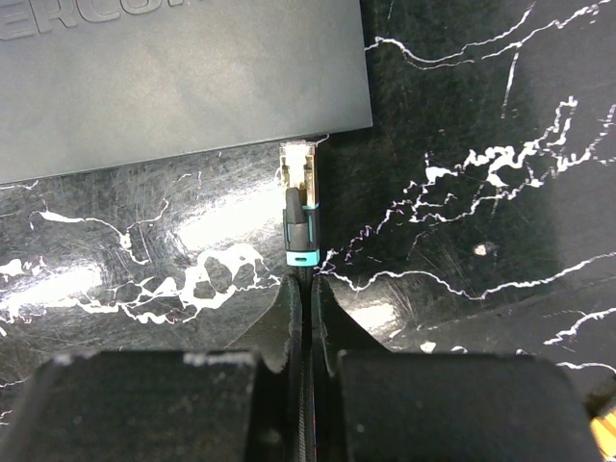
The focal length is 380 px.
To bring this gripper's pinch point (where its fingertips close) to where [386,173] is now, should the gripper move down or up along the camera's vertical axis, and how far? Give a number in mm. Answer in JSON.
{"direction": "up", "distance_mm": 43}

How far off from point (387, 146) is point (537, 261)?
7.7 centimetres

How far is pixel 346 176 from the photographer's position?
0.15 metres

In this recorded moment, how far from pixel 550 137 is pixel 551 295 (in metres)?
0.07

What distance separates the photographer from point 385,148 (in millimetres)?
143

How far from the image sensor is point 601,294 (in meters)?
0.15

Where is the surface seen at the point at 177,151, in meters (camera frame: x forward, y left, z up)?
(0.125, 0.045, 0.028)

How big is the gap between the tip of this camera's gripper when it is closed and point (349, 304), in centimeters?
2.5

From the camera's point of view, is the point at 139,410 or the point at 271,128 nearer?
the point at 139,410

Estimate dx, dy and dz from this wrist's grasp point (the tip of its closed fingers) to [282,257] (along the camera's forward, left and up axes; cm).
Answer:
(1.0, 1.1, 1.0)

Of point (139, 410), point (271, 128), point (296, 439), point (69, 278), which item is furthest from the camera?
point (69, 278)

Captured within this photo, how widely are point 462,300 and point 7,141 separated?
18.2 centimetres

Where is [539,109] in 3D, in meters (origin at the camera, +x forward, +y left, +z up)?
(0.135, -0.082, 0.045)

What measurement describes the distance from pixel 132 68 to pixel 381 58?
8.4cm

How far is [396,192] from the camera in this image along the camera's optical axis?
0.15 meters

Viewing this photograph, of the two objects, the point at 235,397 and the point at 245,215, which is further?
the point at 245,215

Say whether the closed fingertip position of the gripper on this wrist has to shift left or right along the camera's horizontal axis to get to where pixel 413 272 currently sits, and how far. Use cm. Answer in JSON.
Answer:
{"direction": "right", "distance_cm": 4.4}

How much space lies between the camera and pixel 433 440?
0.097 ft

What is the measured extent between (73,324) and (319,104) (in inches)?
6.15

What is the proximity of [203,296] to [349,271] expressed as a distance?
0.07 m

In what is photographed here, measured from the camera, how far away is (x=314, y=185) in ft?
0.41

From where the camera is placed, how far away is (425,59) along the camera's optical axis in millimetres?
133

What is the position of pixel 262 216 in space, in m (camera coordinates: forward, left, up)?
(0.155, 0.020, 0.008)

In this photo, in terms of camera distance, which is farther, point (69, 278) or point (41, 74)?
point (69, 278)

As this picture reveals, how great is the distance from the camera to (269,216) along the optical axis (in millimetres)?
155

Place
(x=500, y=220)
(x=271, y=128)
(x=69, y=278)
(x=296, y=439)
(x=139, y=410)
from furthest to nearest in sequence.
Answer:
(x=69, y=278) > (x=500, y=220) > (x=271, y=128) > (x=296, y=439) > (x=139, y=410)

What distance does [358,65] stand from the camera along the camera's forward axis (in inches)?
4.60
